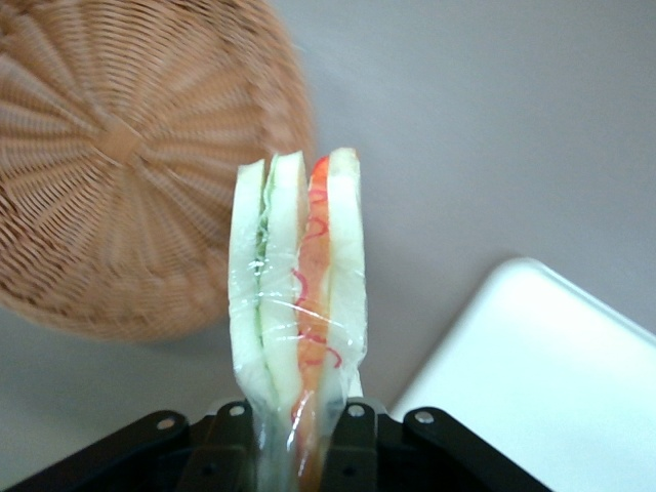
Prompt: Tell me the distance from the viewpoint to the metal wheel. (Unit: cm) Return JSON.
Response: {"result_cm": null}

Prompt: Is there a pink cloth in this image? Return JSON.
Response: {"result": false}

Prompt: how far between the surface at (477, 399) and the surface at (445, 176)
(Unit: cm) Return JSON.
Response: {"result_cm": 22.1}

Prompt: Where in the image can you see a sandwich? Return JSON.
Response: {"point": [299, 288]}

